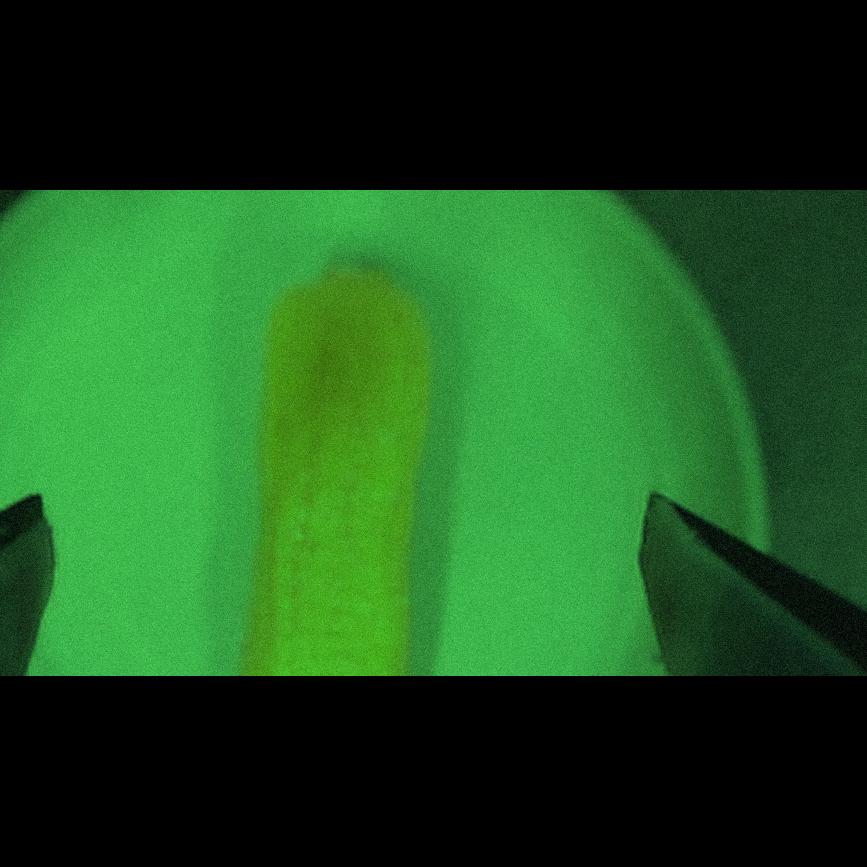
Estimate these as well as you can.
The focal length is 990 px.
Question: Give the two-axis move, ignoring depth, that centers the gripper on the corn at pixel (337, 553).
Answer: 0.2 centimetres to the left and 4.8 centimetres down should do it.

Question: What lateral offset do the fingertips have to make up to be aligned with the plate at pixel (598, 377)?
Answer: Close to 6.1 centimetres to the right.

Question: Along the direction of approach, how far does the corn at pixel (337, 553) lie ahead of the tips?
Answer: 6.3 centimetres along the approach axis.

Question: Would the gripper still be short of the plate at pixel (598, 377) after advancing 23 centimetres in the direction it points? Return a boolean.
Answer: False

